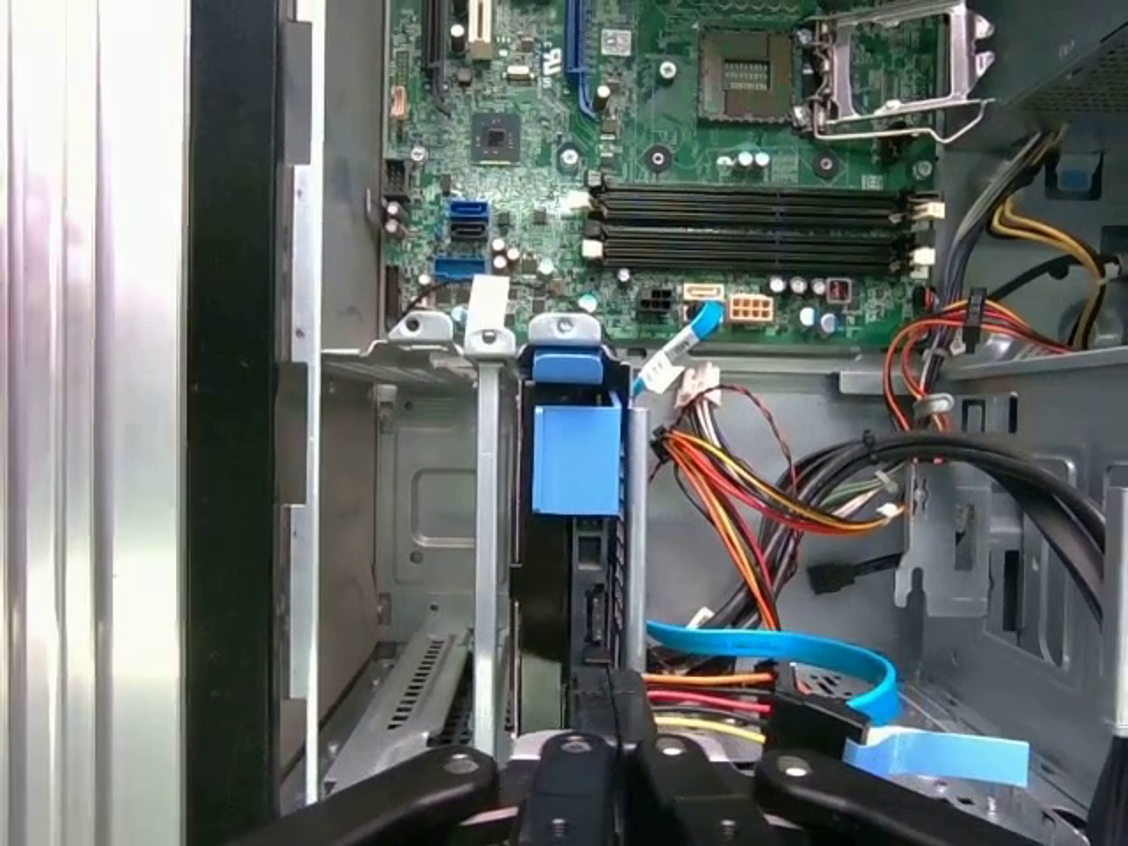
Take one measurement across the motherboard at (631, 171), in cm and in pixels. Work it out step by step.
Actual size ≈ 24.3 cm
Edge pixels: (385, 169), (933, 174)
Size in the image = √((933 - 385)² + (174 - 169)²) = 548 px
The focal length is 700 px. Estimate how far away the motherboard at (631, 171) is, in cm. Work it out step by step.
Distance = focal length · actual size / size in the image = 700 · 24.3 / 548 = 31.0 cm
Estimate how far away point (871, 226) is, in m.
0.306
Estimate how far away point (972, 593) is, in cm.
27.2
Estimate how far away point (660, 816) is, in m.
0.096
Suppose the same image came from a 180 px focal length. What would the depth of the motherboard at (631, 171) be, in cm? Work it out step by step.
Distance = focal length · actual size / size in the image = 180 · 24.3 / 548 = 8.0 cm
